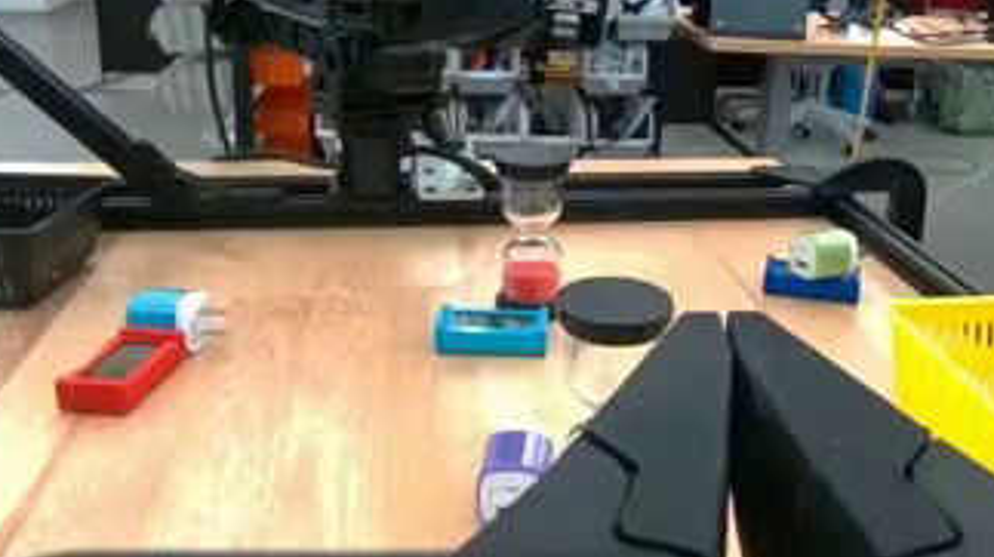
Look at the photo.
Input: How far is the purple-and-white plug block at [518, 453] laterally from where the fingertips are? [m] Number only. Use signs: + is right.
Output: -0.055
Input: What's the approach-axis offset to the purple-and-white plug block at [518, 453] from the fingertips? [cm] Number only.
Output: 24.6
